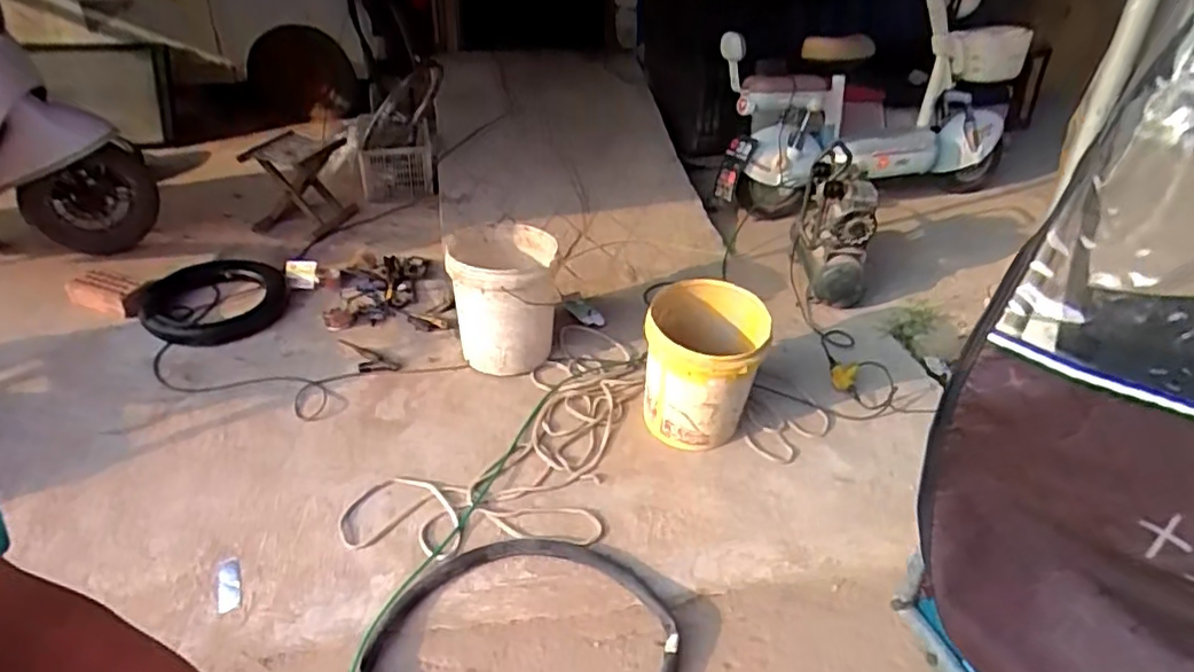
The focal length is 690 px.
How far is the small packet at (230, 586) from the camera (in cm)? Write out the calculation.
Endpoints: (229, 558), (228, 613)
True size ≈ 12.4 cm
Size in the image = √((229 − 228)² + (613 − 558)²) = 55 px
Depth = focal length × true size ÷ size in the image = 690 × 12.4 ÷ 55 = 155.6 cm
